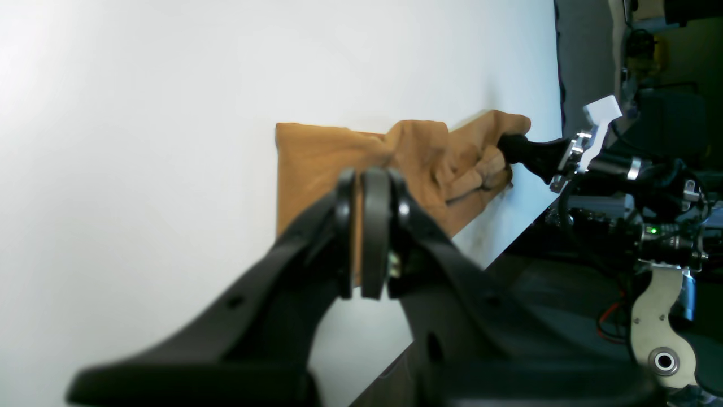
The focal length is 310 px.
The front-to-back separation from pixel (187, 337) back to pixel (52, 85) is 9.7 cm.
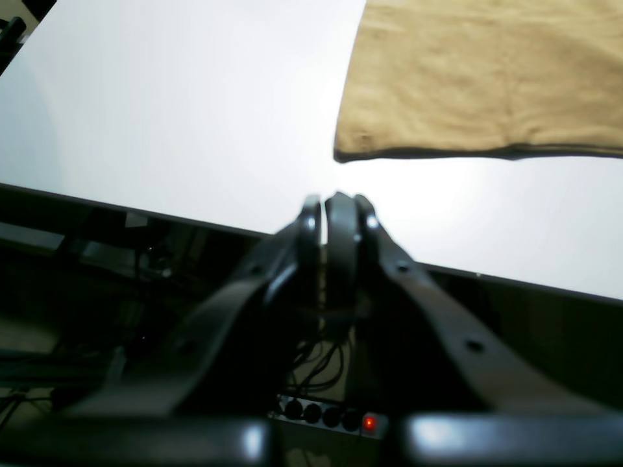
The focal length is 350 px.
The front-to-back separation from pixel (539, 122) back to pixel (85, 159) is 3.2 cm.
